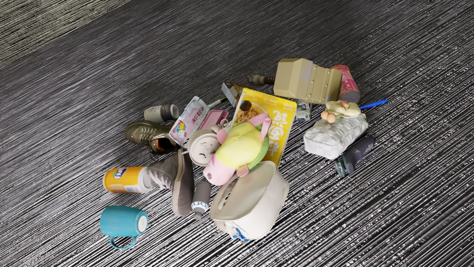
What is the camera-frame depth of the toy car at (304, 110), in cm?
105.4
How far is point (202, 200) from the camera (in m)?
0.89
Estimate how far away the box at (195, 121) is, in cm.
110.8
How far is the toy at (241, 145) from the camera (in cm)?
88.3
